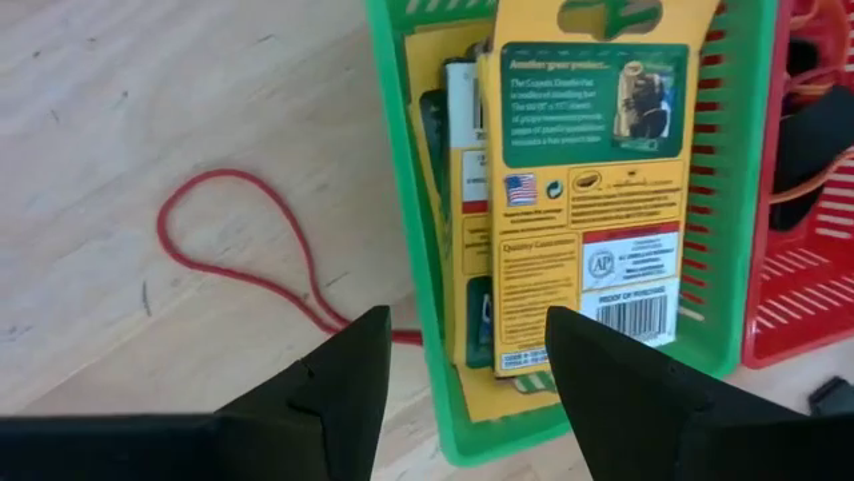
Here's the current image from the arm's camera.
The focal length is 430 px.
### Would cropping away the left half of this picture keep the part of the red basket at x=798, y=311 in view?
Yes

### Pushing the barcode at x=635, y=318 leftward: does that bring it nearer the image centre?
Yes

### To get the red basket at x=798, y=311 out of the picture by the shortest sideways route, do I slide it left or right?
Right

